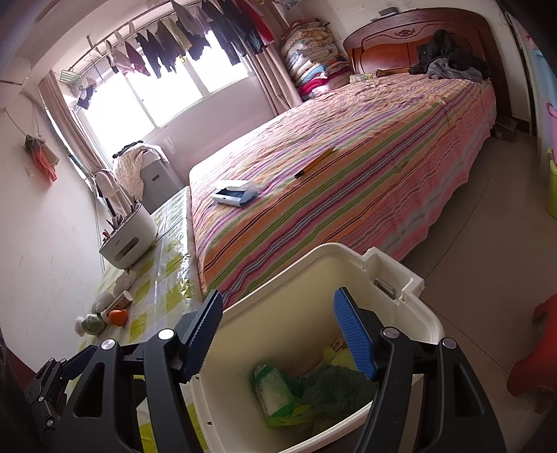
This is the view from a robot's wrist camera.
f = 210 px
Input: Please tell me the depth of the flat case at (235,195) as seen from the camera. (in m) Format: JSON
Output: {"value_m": 0.444}
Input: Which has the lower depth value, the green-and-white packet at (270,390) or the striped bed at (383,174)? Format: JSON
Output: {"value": "green-and-white packet"}
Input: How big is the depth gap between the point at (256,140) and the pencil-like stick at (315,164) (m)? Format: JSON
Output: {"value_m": 0.568}
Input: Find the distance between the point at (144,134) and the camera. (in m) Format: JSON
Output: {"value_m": 2.116}
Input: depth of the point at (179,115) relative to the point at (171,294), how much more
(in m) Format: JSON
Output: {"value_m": 1.879}
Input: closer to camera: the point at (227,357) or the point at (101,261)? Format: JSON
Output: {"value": "point at (227,357)"}
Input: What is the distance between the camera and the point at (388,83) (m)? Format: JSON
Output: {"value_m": 1.020}
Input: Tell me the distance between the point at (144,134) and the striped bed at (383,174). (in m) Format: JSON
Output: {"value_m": 2.846}
